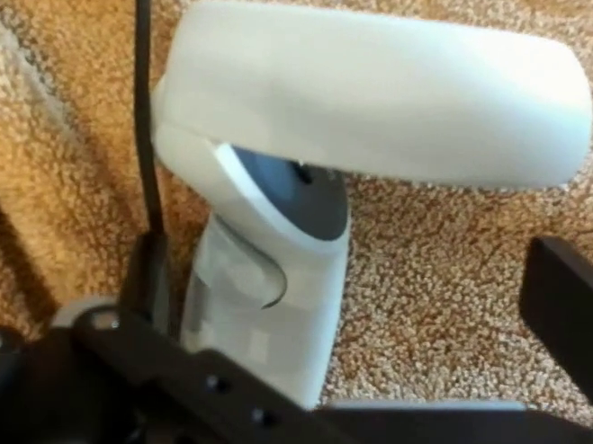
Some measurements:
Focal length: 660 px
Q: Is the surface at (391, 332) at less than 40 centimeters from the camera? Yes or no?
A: yes
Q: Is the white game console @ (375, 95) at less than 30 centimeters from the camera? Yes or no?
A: yes
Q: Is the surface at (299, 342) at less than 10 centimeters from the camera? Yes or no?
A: no
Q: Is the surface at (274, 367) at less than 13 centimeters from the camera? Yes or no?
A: no
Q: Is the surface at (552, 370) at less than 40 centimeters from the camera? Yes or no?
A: yes
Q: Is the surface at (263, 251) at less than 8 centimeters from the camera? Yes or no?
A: no
